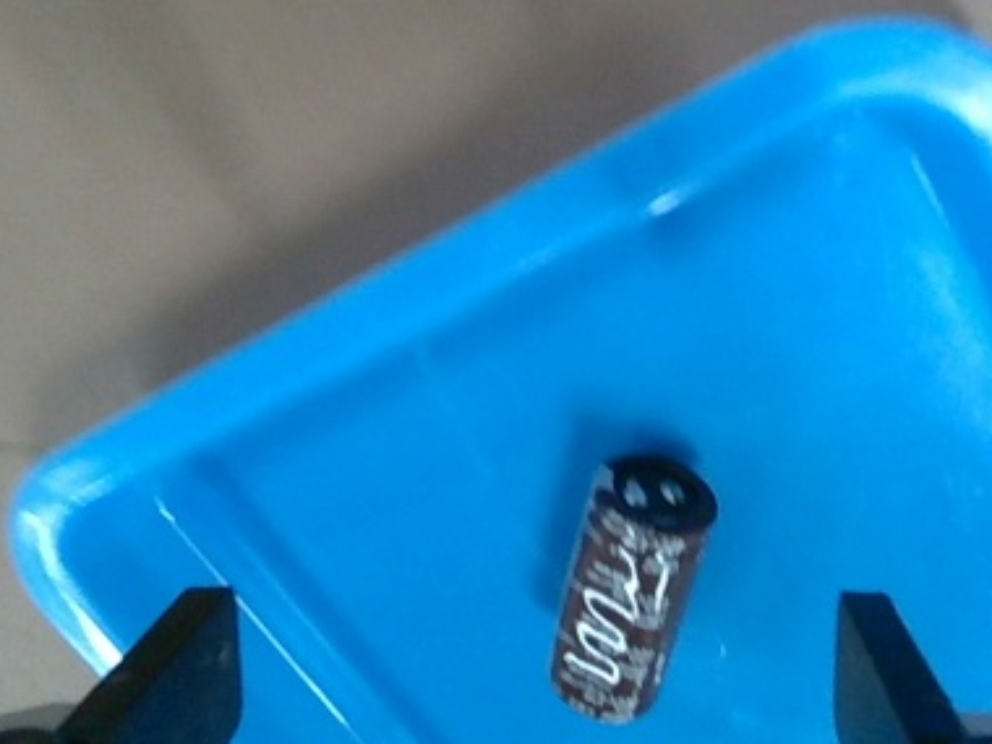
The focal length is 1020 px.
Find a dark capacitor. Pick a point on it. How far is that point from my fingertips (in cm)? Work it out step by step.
Where the fingertips would meet: at (537, 646), depth: about 16.4 cm
Dark capacitor: at (630, 591), depth: about 23.4 cm
Forward = object depth - fingertip depth = 23.4 - 16.4 = 7.0 cm
Right of the fingertips: about 1.7 cm
Down from the fingertips: about 1.3 cm
Distance = sqrt(forward^2 + right^2 + down^2) = sqrt(7.0^2 + 1.7^2 + 1.3^2) = 7.3 cm
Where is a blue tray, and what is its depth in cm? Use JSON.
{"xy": [933, 306], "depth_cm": 22.7}
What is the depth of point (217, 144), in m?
0.237
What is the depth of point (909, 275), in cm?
22.4
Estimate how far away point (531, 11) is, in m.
0.216
